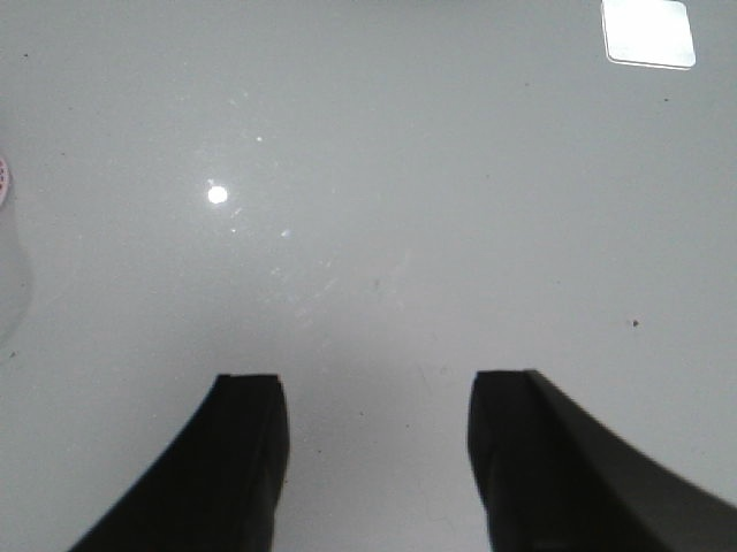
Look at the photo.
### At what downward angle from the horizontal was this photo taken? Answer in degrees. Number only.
66

